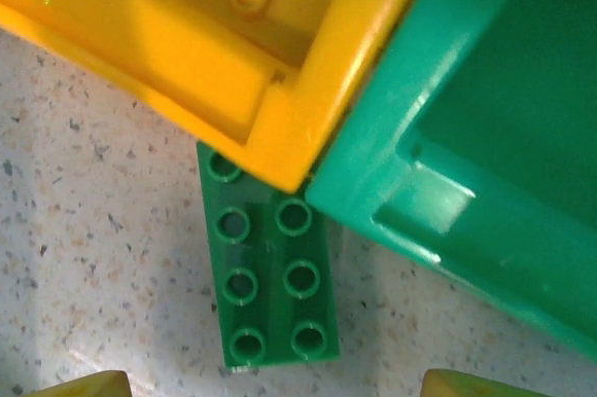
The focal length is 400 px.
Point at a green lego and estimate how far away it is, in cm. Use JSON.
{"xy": [266, 237], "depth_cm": 10.7}
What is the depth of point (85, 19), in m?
0.089
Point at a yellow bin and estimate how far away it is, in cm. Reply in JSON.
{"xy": [257, 70], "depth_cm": 8.0}
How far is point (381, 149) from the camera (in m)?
0.076
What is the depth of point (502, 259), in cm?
8.5
